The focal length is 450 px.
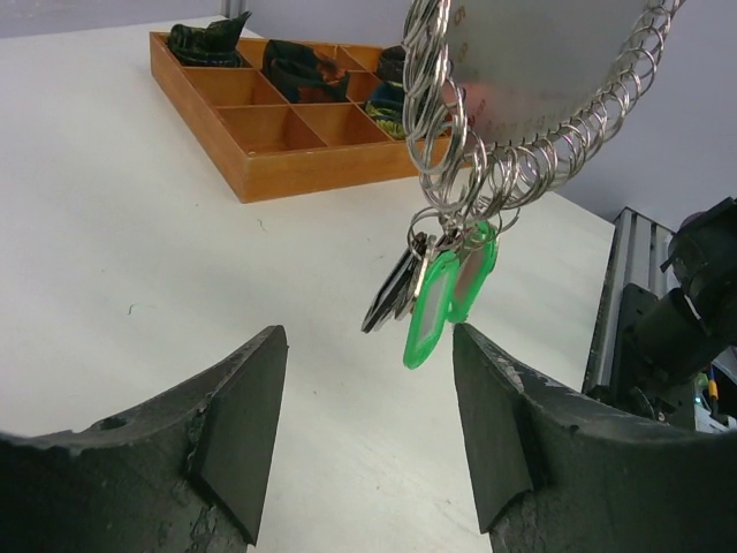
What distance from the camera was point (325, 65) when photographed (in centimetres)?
52.5

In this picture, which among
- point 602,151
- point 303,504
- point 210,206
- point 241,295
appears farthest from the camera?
point 602,151

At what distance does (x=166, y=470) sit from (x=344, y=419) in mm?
239

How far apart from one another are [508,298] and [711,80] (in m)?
0.399

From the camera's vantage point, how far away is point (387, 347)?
1.130 feet

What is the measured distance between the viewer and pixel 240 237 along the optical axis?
1.251 feet

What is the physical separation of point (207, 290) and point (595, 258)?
43.6 cm

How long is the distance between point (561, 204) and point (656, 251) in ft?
0.456

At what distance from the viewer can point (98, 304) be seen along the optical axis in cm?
29.8

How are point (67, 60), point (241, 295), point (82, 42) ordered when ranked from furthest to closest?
1. point (82, 42)
2. point (67, 60)
3. point (241, 295)

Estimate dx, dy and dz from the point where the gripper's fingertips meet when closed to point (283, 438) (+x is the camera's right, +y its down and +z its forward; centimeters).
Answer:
(-5.3, 7.9, 12.2)

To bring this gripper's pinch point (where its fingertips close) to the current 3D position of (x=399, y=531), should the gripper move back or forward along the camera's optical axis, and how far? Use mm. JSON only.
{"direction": "forward", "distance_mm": 103}

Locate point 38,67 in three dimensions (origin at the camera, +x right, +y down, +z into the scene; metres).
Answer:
(-0.360, -0.223, 0.476)

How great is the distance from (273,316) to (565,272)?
1.072 feet

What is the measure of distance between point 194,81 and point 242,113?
85 mm

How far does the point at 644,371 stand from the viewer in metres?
0.394

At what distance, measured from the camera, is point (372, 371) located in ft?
1.065

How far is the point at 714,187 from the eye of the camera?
59.7 centimetres

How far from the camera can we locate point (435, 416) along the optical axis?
1.029 feet

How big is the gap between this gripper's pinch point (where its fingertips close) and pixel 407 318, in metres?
0.224

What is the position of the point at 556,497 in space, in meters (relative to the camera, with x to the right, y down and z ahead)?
(0.027, 0.033, 0.066)

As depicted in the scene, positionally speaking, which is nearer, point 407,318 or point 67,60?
point 407,318

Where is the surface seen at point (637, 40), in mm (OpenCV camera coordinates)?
(115, -103, 195)

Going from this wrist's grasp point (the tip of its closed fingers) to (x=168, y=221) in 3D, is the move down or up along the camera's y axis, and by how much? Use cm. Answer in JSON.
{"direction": "up", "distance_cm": 6.4}

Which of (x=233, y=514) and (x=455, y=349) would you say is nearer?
(x=233, y=514)

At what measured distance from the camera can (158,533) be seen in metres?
0.064

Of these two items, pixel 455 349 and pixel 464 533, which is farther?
pixel 464 533
